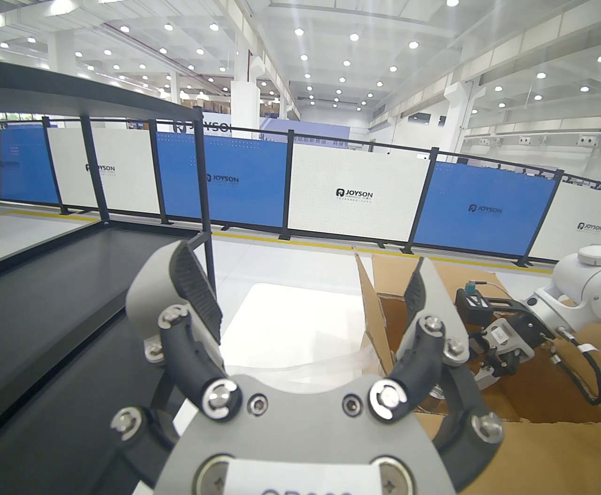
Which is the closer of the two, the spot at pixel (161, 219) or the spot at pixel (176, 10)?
spot at pixel (161, 219)
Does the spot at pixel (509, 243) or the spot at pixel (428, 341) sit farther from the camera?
spot at pixel (509, 243)
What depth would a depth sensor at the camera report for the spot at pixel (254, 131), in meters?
2.37
